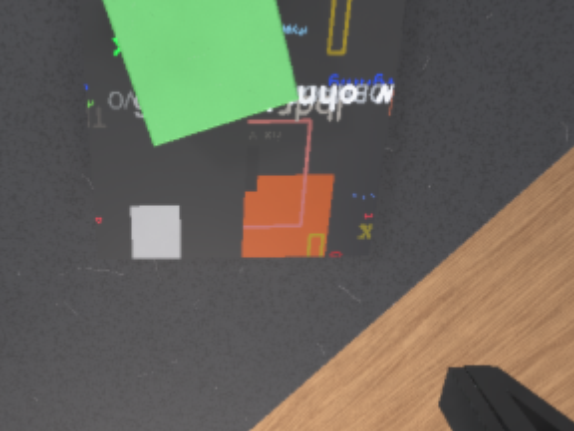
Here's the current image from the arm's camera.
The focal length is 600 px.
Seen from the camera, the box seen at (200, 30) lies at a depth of 8.3 in.
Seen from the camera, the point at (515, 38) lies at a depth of 13.1 in.
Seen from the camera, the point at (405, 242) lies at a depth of 14.6 in.
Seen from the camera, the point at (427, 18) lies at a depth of 12.6 in.
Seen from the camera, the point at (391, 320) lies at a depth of 57.2 in.
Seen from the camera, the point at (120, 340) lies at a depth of 14.3 in.
